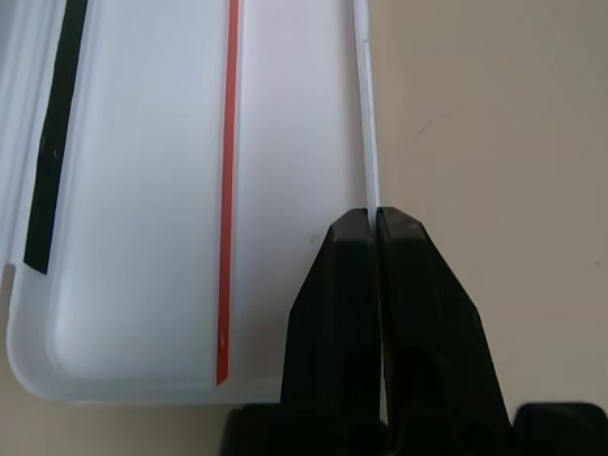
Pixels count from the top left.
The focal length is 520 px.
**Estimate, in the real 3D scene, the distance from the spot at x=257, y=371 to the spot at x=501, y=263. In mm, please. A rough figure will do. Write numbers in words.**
Seventy millimetres

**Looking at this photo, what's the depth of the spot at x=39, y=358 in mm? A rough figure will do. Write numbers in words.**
One hundred thirty millimetres

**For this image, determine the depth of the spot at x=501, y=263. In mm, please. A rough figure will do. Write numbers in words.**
One hundred thirty-eight millimetres

